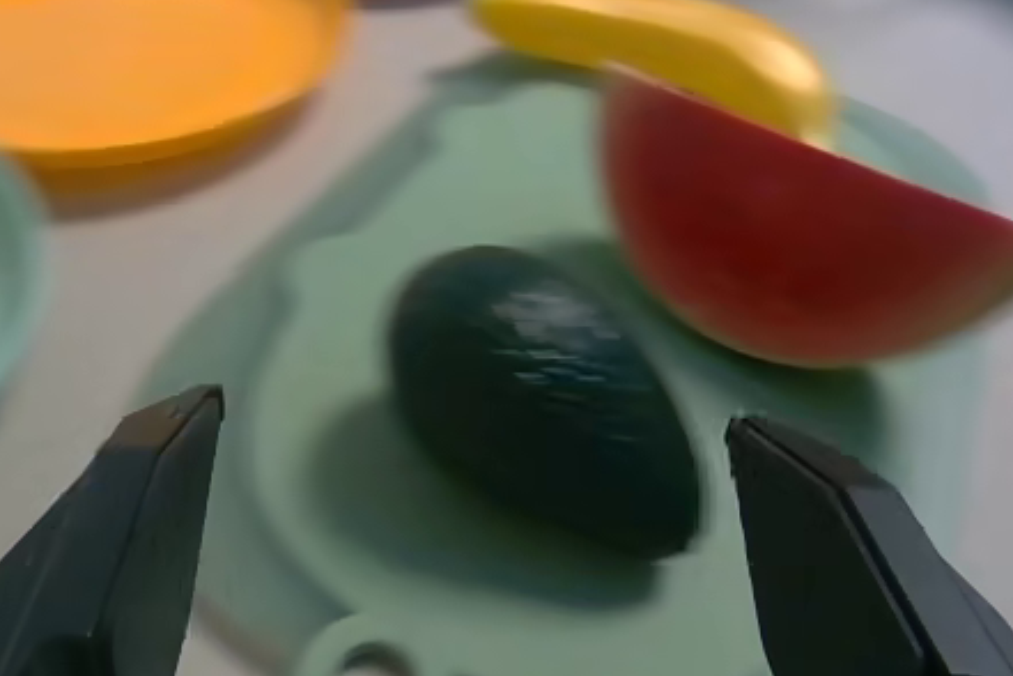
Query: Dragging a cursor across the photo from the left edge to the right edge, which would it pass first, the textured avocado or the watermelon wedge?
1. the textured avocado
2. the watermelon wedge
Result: 1.
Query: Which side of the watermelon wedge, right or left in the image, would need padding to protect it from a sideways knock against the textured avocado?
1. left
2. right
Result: 1.
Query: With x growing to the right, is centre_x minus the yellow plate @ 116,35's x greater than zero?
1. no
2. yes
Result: 2.
